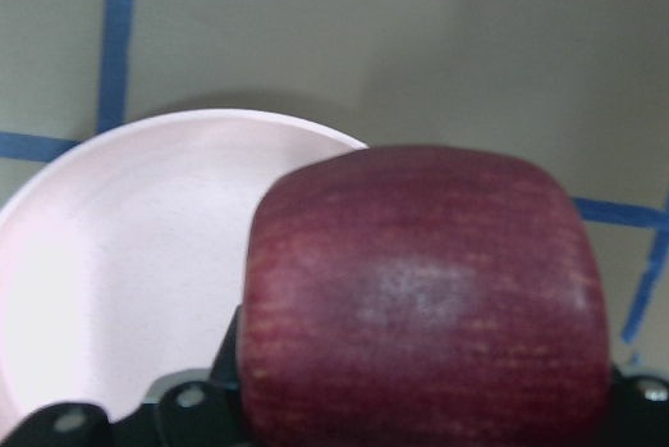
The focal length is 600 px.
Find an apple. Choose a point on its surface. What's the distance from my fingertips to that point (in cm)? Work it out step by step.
Where the fingertips would meet: at (401, 332), depth ≈ 15.9 cm
Apple: at (422, 355), depth ≈ 10.2 cm
Forward = object depth - fingertip depth = 10.2 - 15.9 = -5.7 cm
Right of the fingertips ≈ -0.1 cm
Down from the fingertips ≈ -1.0 cm
Total distance = √(forward² + right² + down²) = √((-5.7)² + (-0.1)² + (-1.0)²) = 5.8 cm
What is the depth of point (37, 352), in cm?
23.6
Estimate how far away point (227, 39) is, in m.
0.223
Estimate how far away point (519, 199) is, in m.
0.114
